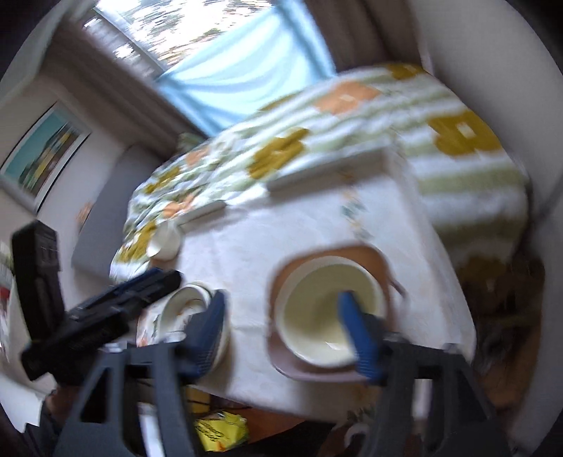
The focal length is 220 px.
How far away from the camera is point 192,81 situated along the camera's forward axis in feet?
3.724

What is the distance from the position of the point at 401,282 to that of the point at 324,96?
0.955m

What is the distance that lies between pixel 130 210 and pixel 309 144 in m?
1.150

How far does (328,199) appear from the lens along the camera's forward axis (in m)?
0.357

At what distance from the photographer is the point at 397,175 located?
28.1 centimetres

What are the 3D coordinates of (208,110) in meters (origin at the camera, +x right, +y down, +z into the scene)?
(-0.566, -0.997, 1.369)

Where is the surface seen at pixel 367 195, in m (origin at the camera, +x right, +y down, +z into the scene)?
(0.136, -0.072, 0.321)

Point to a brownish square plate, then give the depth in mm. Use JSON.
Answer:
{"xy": [373, 260], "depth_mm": 211}

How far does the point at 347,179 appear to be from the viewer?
35.2 centimetres

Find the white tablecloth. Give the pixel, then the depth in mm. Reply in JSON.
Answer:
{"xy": [282, 229], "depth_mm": 380}

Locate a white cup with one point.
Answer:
(165, 243)

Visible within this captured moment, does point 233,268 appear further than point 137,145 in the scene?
No

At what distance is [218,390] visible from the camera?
285 mm

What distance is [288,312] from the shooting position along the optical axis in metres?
0.227

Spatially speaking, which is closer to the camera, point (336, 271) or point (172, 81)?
point (336, 271)

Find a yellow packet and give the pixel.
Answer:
[218,429]

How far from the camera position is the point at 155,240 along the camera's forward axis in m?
0.543

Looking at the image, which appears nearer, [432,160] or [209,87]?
[432,160]

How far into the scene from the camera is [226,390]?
279mm

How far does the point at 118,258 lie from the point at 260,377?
1.127 metres

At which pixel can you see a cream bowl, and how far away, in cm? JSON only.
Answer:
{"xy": [317, 309], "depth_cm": 24.9}

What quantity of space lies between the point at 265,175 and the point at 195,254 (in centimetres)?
44.0
